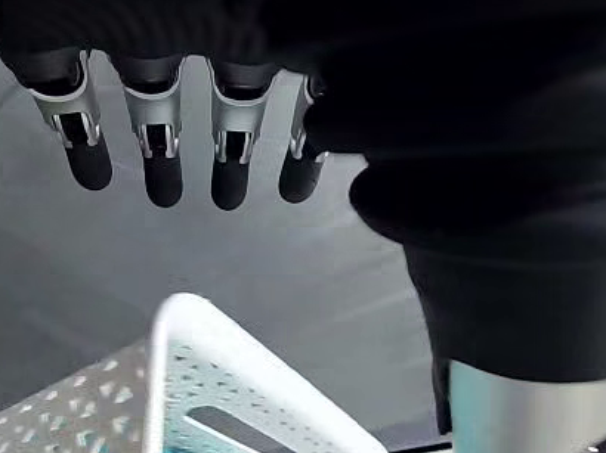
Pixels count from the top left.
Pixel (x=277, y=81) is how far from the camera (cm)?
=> 22.3 centimeters from the camera.
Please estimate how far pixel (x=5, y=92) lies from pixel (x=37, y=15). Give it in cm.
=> It comes to 18.2 centimeters.
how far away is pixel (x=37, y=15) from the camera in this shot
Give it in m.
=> It's about 0.064 meters away.
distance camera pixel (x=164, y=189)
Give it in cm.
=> I'd say 15.9 centimeters.
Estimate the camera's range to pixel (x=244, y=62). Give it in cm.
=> Somewhere near 7.0 centimeters.
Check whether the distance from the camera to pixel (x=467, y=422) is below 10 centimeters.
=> yep
